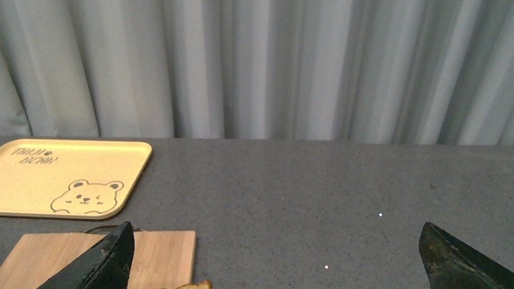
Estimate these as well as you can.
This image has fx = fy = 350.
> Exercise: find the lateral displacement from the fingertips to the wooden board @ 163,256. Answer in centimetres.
I'd say 10.8 cm to the left.
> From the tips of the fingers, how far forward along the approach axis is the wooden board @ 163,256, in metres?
0.245 m ahead.
